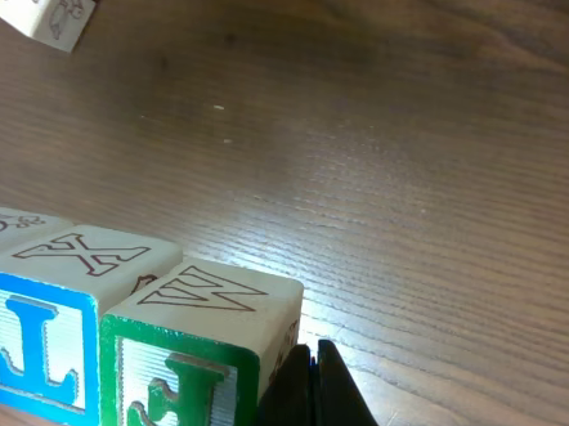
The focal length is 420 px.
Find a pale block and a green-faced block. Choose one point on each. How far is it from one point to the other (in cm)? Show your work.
Pale block: pixel (44, 288), depth ~ 8.9 cm
Green-faced block: pixel (198, 336), depth ~ 8.2 cm
Gap across the image ~ 3.6 cm
Depth gap = 8.9 - 8.2 = 0.7 cm
Total distance = sqrt(gap across the image**2 + depth gap**2) = sqrt(3.6**2 + 0.7**2) = 3.7 cm
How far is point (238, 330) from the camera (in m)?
0.087
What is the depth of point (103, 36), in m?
0.222
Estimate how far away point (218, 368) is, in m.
0.082
